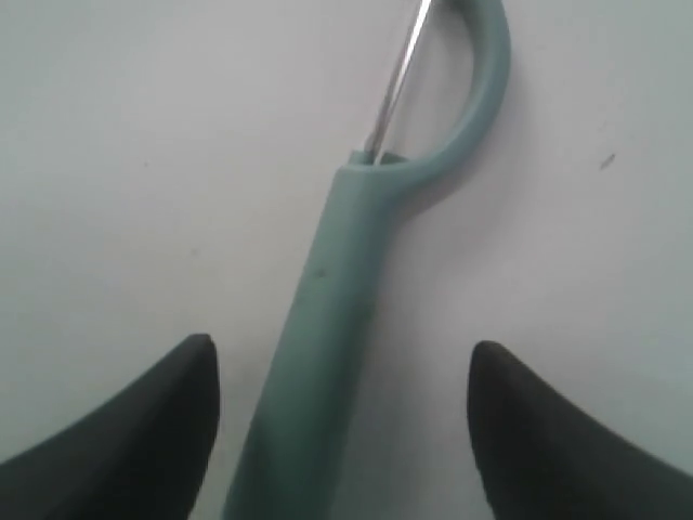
The distance separating the peeler handle @ (289, 457) from the fingertips is 2.0 cm.
